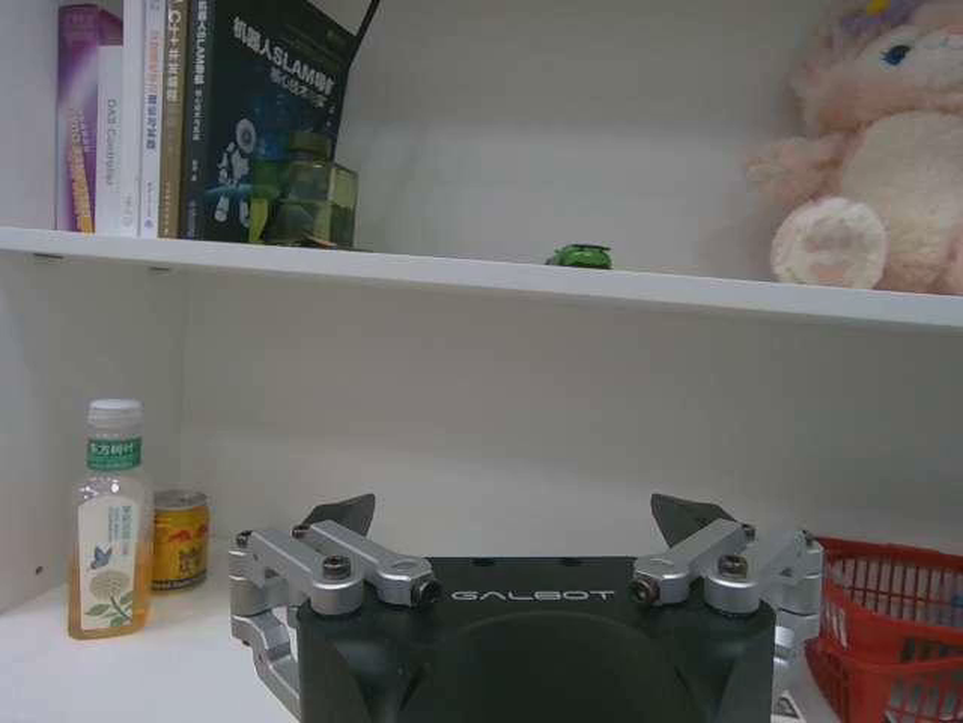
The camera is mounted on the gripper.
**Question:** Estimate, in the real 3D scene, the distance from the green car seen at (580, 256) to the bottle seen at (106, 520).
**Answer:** around 44.5 cm

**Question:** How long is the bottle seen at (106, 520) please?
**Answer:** around 20.3 cm

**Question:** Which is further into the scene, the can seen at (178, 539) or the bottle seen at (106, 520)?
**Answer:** the can

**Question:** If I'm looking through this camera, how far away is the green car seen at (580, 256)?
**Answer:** around 44.3 cm

